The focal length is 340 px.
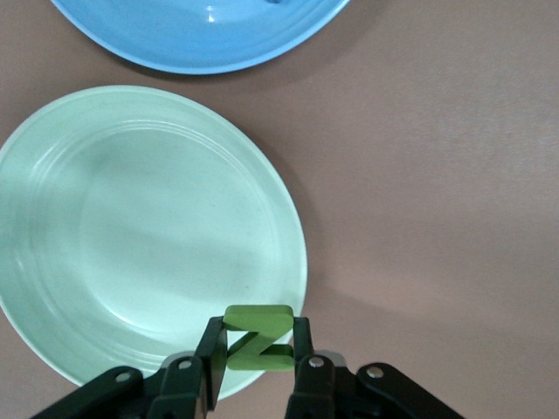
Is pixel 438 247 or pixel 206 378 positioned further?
pixel 438 247

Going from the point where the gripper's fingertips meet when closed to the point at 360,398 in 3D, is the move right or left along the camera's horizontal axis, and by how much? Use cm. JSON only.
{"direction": "right", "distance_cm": 3.5}

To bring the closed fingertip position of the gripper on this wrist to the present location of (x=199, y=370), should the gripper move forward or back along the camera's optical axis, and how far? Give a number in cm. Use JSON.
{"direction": "back", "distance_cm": 5.2}

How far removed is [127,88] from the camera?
173mm

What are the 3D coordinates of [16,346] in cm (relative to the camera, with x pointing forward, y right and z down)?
(25.4, -20.1, 10.3)

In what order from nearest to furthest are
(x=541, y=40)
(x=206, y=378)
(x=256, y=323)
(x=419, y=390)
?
(x=419, y=390) → (x=206, y=378) → (x=256, y=323) → (x=541, y=40)

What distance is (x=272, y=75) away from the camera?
0.192 metres

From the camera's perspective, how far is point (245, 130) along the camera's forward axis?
0.200 metres

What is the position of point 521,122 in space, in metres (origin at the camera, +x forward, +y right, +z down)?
(0.183, 0.131, -0.048)

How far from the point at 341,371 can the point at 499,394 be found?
170mm

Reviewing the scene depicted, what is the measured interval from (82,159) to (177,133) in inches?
2.51

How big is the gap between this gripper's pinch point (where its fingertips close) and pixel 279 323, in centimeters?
2.1

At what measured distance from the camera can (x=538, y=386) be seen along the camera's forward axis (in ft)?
0.703

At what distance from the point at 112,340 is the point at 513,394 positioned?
0.270m

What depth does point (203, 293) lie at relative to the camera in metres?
0.220

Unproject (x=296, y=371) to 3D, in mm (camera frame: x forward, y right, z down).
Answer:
(120, 5, 57)

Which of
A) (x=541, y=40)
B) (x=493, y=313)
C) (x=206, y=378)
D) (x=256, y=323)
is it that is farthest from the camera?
(x=493, y=313)

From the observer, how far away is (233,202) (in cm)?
20.3

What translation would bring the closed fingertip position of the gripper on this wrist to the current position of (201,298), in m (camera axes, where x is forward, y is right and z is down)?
(0.057, -0.042, -0.003)

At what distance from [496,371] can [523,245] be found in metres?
0.085

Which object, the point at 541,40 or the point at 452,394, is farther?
the point at 452,394

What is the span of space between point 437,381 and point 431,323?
0.043 m

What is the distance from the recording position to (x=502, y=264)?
20.0 centimetres

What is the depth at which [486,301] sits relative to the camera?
206 mm

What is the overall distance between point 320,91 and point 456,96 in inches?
2.91

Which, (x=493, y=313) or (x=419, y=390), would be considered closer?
(x=419, y=390)

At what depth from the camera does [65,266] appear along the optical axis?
0.738ft
